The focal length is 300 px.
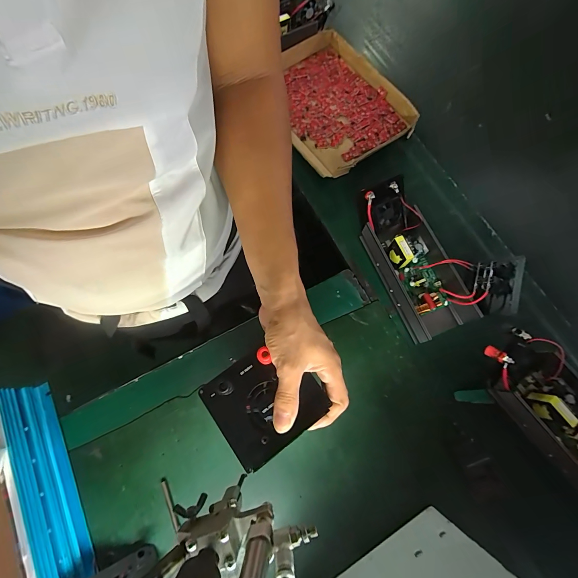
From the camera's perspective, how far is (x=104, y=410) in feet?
1.62

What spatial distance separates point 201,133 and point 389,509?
1.768 ft

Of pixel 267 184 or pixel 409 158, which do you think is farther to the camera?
pixel 409 158

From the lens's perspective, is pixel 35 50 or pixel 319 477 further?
pixel 319 477

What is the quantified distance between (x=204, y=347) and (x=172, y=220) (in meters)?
0.29

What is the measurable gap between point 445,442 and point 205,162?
52.5 cm

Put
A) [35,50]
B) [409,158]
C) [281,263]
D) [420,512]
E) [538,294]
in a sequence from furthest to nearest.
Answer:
[409,158] → [538,294] → [420,512] → [281,263] → [35,50]

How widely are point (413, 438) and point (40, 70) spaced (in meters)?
0.58

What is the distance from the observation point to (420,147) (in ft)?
2.18

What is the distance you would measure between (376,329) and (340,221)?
0.21 metres

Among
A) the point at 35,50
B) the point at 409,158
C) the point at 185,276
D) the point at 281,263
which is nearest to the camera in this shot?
the point at 35,50

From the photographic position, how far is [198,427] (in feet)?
1.58

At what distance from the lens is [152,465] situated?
1.540 feet

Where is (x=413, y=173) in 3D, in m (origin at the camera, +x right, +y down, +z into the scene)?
(0.259, -0.241, 0.628)

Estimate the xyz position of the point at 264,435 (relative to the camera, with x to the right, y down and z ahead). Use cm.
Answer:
(-2.3, 13.6, 28.0)

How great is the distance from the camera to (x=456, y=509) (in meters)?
0.43

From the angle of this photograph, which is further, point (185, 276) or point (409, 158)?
point (409, 158)

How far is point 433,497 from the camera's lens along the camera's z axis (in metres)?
0.44

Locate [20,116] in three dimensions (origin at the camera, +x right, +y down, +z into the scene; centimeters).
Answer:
(-14.1, -9.0, 15.8)

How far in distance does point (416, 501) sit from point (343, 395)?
0.945 ft

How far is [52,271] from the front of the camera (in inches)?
11.14

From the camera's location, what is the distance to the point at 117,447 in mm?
479

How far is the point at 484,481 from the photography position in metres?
0.46
